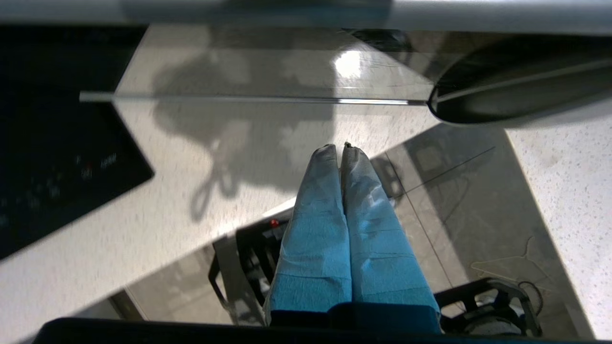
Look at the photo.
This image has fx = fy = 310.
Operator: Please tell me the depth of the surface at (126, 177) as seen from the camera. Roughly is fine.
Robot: The camera sees the surface at (126, 177) at a depth of 36 cm.
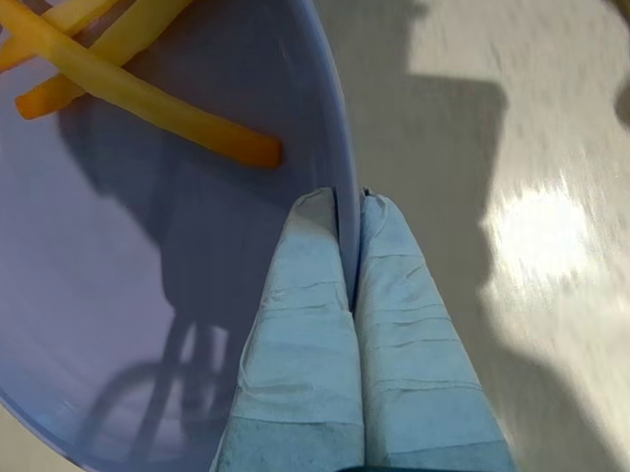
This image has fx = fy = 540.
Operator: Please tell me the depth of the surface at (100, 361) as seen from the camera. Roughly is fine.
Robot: The camera sees the surface at (100, 361) at a depth of 19 cm.
